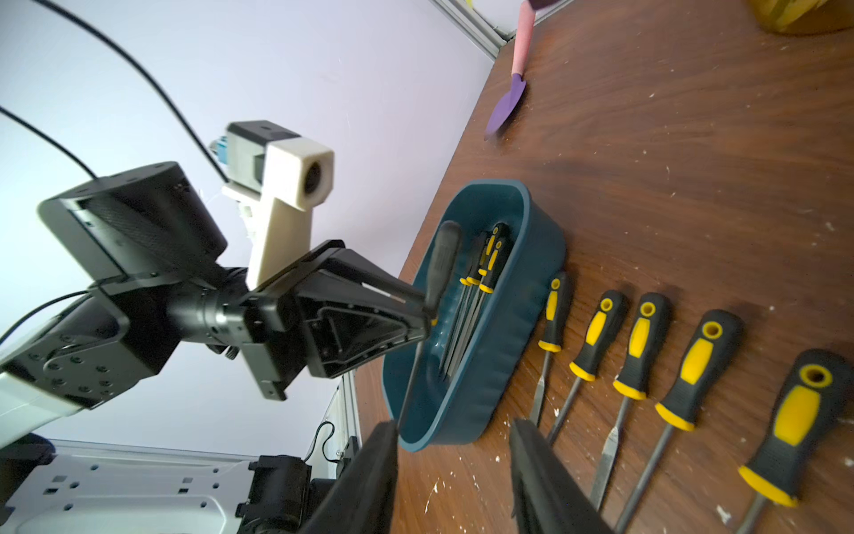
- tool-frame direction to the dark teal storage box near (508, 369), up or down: down
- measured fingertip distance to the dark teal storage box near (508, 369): 19 cm
